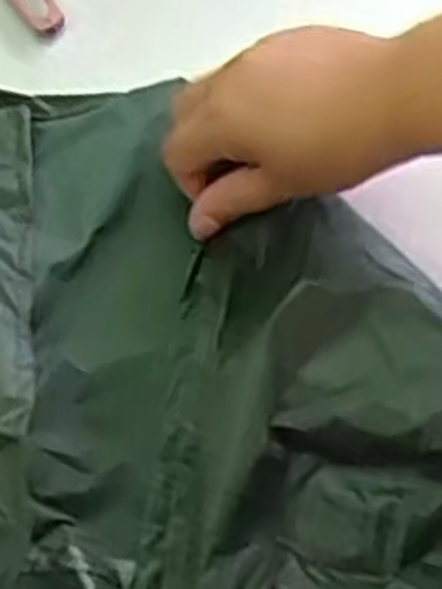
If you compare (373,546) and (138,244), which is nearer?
(373,546)

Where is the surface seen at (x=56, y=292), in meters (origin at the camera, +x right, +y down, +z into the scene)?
(-0.076, -0.001, 0.464)

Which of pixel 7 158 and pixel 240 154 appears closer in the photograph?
pixel 240 154

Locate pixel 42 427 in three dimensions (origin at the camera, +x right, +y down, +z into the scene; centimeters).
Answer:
(-7.7, 5.7, 43.7)

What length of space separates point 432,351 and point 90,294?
6.04 inches

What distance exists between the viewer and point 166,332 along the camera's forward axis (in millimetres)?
468

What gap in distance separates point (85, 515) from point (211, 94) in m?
0.191

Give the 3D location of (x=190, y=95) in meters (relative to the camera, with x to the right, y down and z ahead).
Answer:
(-0.014, -0.091, 0.463)

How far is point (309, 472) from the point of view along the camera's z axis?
0.428 meters

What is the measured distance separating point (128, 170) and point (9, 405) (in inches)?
5.23

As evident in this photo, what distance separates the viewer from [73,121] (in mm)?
511

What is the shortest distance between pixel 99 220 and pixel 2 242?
4.7cm

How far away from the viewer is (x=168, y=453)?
0.432m

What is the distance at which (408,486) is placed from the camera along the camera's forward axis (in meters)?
0.422

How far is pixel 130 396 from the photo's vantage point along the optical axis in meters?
0.451

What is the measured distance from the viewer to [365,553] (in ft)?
1.374

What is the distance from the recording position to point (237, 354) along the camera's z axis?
1.402ft

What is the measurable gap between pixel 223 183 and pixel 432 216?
0.110 m

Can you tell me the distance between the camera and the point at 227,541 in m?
0.390

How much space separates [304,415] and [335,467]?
25 mm
